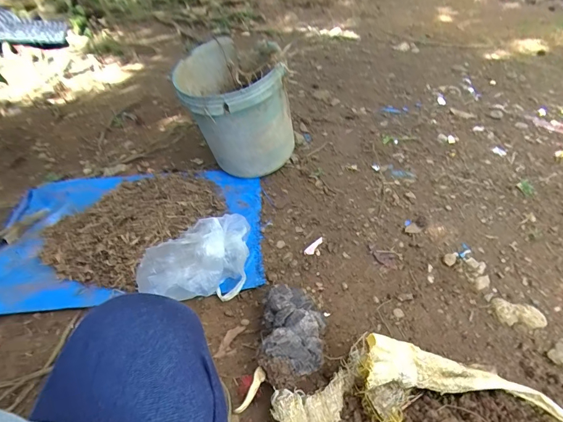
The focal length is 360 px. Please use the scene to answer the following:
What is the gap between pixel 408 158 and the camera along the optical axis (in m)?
1.180

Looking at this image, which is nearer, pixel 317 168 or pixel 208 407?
pixel 208 407

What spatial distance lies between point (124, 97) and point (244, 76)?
138.8cm

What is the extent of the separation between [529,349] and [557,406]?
0.365 ft

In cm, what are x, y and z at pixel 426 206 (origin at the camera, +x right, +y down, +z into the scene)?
(40.4, -1.1, 101.1)

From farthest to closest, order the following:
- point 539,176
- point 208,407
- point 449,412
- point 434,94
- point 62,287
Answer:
point 434,94
point 539,176
point 62,287
point 449,412
point 208,407

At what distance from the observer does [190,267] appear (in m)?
0.755

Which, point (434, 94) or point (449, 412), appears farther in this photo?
point (434, 94)

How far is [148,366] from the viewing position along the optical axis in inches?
11.54

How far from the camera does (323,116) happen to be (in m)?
1.418

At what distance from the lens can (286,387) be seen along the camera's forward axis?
0.640 m

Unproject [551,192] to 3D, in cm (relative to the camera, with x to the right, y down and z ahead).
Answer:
(77.0, -5.2, 103.7)

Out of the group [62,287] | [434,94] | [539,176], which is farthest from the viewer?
[434,94]

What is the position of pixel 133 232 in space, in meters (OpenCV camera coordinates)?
(-0.362, 0.052, 0.888)

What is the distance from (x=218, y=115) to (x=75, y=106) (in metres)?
1.519

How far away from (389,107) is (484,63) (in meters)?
0.731

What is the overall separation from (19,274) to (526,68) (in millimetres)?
2234

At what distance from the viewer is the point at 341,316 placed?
78.0cm

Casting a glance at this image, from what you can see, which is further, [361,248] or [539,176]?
[539,176]

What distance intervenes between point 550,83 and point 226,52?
1.530m

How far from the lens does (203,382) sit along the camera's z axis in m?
0.321

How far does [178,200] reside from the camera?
1.005 m

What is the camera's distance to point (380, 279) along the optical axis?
837mm
